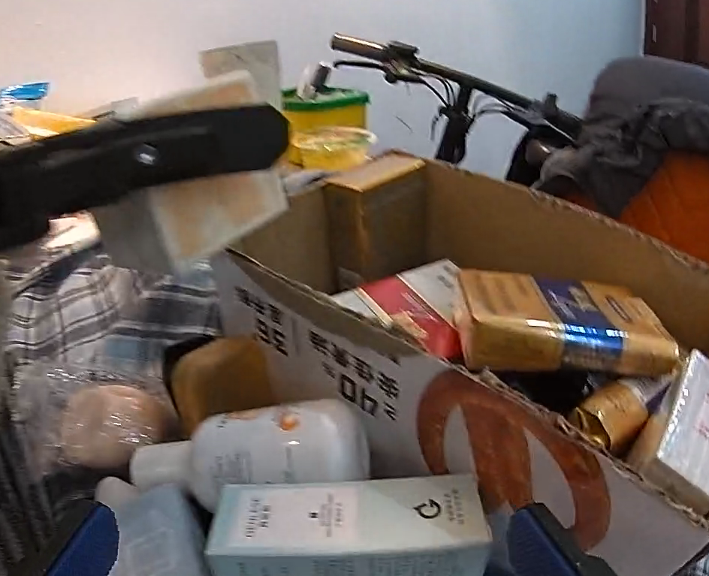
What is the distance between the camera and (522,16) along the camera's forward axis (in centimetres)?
154.3

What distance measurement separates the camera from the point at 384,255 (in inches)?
9.95

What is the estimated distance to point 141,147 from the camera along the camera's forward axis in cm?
9.5

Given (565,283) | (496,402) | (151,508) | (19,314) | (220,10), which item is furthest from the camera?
(220,10)

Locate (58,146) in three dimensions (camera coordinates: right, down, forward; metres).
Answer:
(-0.061, -0.033, 0.081)

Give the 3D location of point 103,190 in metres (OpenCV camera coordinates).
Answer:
(-0.054, -0.024, 0.089)

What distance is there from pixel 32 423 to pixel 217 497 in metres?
0.10

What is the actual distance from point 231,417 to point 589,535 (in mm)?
124

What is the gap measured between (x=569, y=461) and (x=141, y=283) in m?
0.29

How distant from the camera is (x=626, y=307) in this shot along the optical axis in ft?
0.57

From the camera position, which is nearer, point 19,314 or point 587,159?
point 19,314

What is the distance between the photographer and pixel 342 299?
0.21 meters

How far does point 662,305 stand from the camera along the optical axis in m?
0.18

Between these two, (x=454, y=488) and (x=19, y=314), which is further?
(x=19, y=314)

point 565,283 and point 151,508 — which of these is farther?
point 565,283

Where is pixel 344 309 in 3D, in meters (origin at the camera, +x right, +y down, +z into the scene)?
(-0.003, 0.007, 0.146)

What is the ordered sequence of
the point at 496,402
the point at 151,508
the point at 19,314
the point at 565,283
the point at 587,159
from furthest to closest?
the point at 587,159 > the point at 19,314 > the point at 565,283 > the point at 151,508 > the point at 496,402

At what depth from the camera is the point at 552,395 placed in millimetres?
170

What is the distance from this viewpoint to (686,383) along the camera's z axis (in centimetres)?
11.1

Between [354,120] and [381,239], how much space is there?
1.131ft

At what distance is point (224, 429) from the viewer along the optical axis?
15.0cm

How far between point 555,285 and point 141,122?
0.17 m

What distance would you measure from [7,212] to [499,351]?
0.15 m
